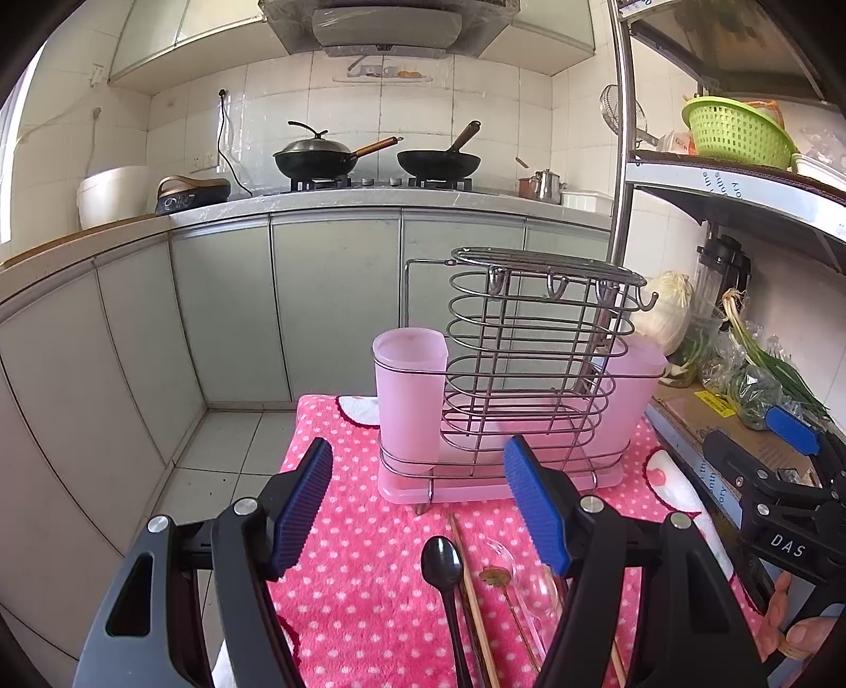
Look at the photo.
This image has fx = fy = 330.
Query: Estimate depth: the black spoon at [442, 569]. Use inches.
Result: 9.2 in.
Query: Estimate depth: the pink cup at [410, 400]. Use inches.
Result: 9.9 in.
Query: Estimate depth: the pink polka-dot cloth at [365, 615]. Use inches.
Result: 7.8 in.
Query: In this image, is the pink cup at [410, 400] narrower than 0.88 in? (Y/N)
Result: N.
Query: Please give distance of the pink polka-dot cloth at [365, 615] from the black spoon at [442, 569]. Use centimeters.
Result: 7.6 cm.
